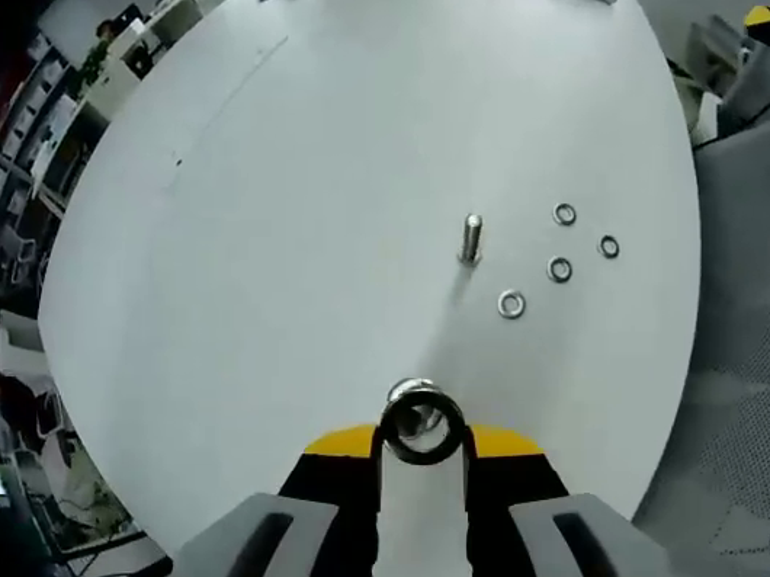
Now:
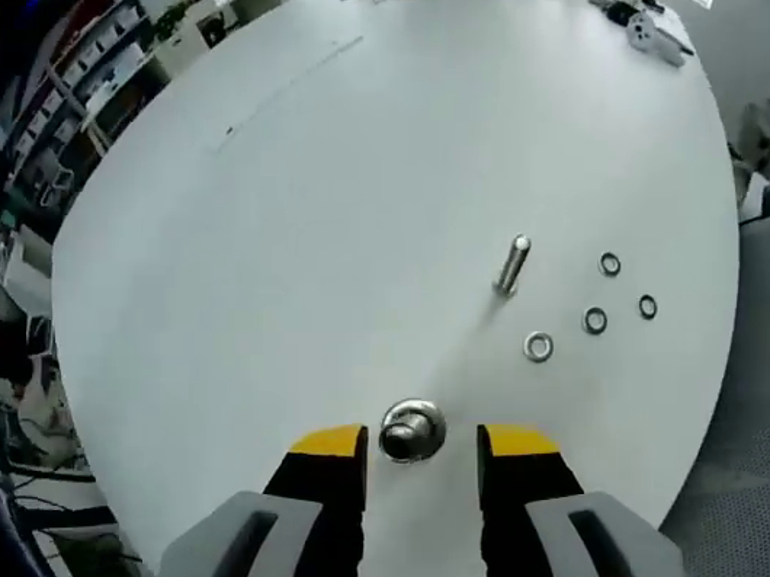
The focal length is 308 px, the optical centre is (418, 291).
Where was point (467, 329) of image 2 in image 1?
[442, 302]
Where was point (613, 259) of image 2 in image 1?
[568, 208]
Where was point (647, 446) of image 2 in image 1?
[633, 377]
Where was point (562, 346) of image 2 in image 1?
[534, 300]
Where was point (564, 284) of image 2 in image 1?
[524, 242]
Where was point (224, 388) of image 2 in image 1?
[237, 408]
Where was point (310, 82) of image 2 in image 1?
[246, 94]
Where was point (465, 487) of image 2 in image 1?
hidden
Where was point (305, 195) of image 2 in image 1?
[267, 209]
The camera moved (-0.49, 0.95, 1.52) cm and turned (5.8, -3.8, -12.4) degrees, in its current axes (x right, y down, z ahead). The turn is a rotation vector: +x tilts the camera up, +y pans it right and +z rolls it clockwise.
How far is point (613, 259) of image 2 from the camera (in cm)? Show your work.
In image 1: (568, 208)
Lens distortion: too large to triangulate
Depth ≈ 19.7 cm
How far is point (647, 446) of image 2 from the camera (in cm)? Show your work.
In image 1: (633, 377)
Lens distortion: too large to triangulate
Depth ≈ 14.9 cm
